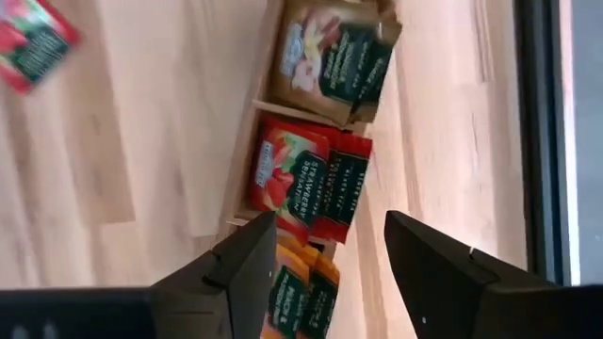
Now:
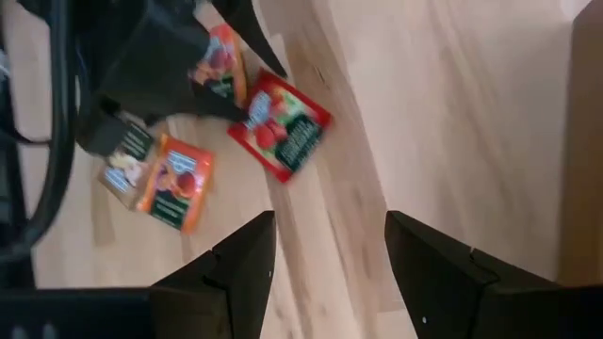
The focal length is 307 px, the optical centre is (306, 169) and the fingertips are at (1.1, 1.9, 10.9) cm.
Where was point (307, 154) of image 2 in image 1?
[48, 68]
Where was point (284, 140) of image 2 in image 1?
[22, 48]
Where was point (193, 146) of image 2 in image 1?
out of view
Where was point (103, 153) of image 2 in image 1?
out of view
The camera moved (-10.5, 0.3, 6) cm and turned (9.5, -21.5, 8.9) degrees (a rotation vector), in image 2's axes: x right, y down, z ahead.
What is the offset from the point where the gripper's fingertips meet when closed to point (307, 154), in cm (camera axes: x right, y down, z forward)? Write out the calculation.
Same point in image 1: (48, 68)
Lens distortion: small
Corrected for the turn = (48, 68) rotated by (-9.5, 21.5, -8.9) degrees = (201, 160)
Shift in x = 201 − 307 = -106 px
Pixels from centre = 201 − 306 = -105 px
Depth = (focal length × move right − pixels from centre × move ahead) / shift = (307 × (-10.5) − (-105) × 6) / (-106) = (-3223.5 − (-630)) / (-106) = -2593.5 / (-106) = 24.5 cm
Right of the camera = (x − centre x) × depth / focal length = (307 − 306) × 24.5 / 307 = 0.1 cm
Down from the camera = (y − centre y) × depth / focal length = (154 − 169) × 24.5 / 307 = -1.2 cm
From the fingertips = (right, down, depth) − fingertips = (0.1, -1.2, 24.5) − (1.1, 1.9, 10.9) = (-1.0, -3.1, 13.6) cm
If I closed now, would that point be between the fingertips? no
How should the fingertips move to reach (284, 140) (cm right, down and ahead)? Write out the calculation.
Same point in image 1: (22, 48)
Lens distortion: small
Corrected for the turn = (22, 48) rotated by (-9.5, 21.5, -8.9) degrees = (184, 149)
Shift in x = 184 − 284 = -100 px
Pixels from centre = 184 − 306 = -122 px
Depth = (focal length × move right − pixels from centre × move ahead) / shift = (307 × (-10.5) − (-122) × 6) / (-100) = (-3223.5 − (-732)) / (-100) = -2491.5 / (-100) = 24.9 cm
Right of the camera = (x − centre x) × depth / focal length = (284 − 306) × 24.9 / 307 = -1.8 cm
Down from the camera = (y − centre y) × depth / focal length = (140 − 169) × 24.9 / 307 = -2.4 cm
From the fingertips = (right, down, depth) − fingertips = (-1.8, -2.4, 24.9) − (1.1, 1.9, 10.9) = (-2.9, -4.3, 14.0) cm
If I closed now, would that point be between the fingertips? no
